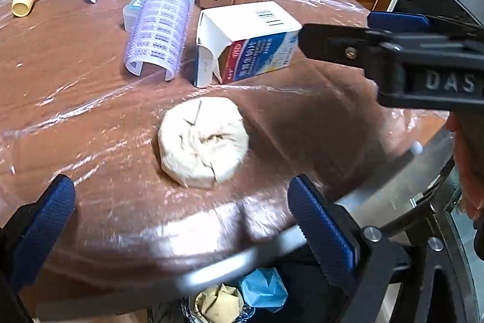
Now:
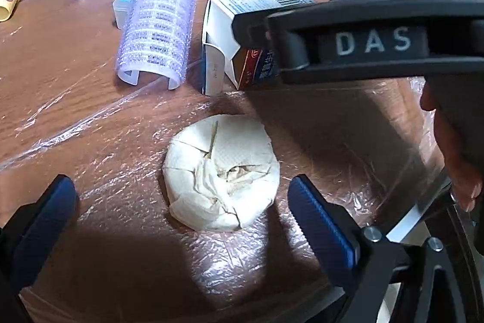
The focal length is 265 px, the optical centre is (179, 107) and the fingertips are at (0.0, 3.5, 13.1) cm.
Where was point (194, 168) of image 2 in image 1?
[181, 133]
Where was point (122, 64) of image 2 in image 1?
[130, 57]
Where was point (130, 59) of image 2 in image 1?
[137, 53]
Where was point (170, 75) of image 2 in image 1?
[167, 67]
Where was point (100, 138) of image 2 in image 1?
[108, 114]
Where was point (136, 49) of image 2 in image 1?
[142, 45]
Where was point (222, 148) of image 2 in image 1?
[203, 121]
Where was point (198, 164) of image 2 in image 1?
[185, 130]
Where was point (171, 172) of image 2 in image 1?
[164, 135]
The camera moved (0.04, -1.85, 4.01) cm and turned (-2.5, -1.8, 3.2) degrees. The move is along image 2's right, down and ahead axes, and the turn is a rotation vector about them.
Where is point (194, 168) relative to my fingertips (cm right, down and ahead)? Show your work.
Same point in image 1: (181, 133)
Lens distortion: small
Corrected for the turn = (181, 133) rotated by (2.5, 1.8, -3.2) degrees = (190, 121)
Disparity in y = 121 − 168 = -47 px
Pixels from centre = 121 − 107 = 14 px
Depth = (focal length × move down − pixels from centre × move ahead) ÷ disparity = (265 × (-1.85) − 14 × 4.01) ÷ (-47) = (-490.25 − 56.14) ÷ (-47) = -546.39 ÷ (-47) = 11.6 cm
Right of the camera = (x − centre x) × depth ÷ focal length = (194 − 179) × 11.6 ÷ 265 = 0.7 cm
Down from the camera = (y − centre y) × depth ÷ focal length = (168 − 107) × 11.6 ÷ 265 = 2.7 cm
From the fingertips = (right, down, depth) − fingertips = (0.7, 2.7, 11.6) − (0.0, 3.5, 13.1) = (0.7, -0.8, -1.5) cm
Is that point where the fingertips would close? maybe
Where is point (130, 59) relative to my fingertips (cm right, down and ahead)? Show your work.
Same point in image 1: (137, 53)
Lens distortion: small
Corrected for the turn = (137, 53) rotated by (2.5, 1.8, -3.2) degrees = (142, 43)
Disparity in y = 43 − 59 = -16 px
Pixels from centre = 43 − 107 = -64 px
Depth = (focal length × move down − pixels from centre × move ahead) ÷ disparity = (265 × (-1.85) − (-64) × 4.01) ÷ (-16) = (-490.25 − (-256.64)) ÷ (-16) = -233.61 ÷ (-16) = 14.6 cm
Right of the camera = (x − centre x) × depth ÷ focal length = (130 − 179) × 14.6 ÷ 265 = -2.7 cm
Down from the camera = (y − centre y) × depth ÷ focal length = (59 − 107) × 14.6 ÷ 265 = -2.6 cm
From the fingertips = (right, down, depth) − fingertips = (-2.7, -2.6, 14.6) − (0.0, 3.5, 13.1) = (-2.7, -6.1, 1.5) cm
Is that point where the fingertips would close? no
